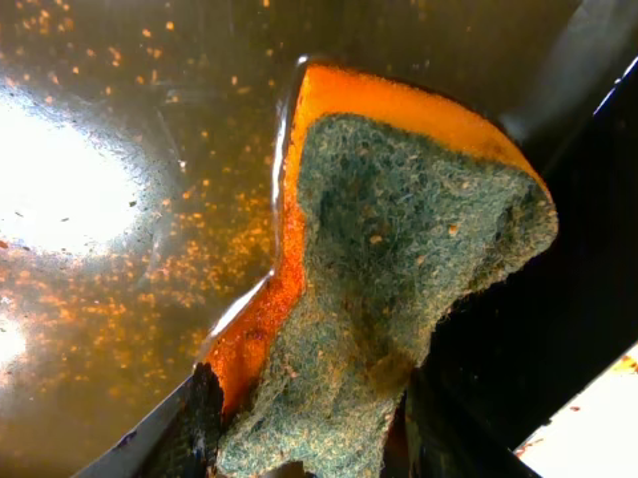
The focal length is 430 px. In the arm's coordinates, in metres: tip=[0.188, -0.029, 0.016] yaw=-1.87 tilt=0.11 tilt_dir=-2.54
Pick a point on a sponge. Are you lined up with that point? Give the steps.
Sponge: at (420, 217)
Spot straight below the gripper: (308, 392)
Offset right in the image: about 0.019 m
Offset up in the image: about 0.043 m
Image right, in the arm's axes = (cos(yaw), sin(yaw)) = (cos(-1.87), sin(-1.87)) = (-0.295, -0.956)
Image up, in the arm's axes = (-sin(yaw), cos(yaw)) = (0.956, -0.295)
Move = offset right * image right + offset up * image up = 0.019 * (-0.295, -0.956) + 0.043 * (0.956, -0.295) = (0.036, -0.031) m
Goal = tip + move = (0.188, -0.029) + (0.036, -0.031) = (0.224, -0.060) m
Length of the move = sqrt(0.036^2 + (-0.031)^2) = 0.048 m
Lined up (within 0.02 m)? 0.048 >= 0.02, so no
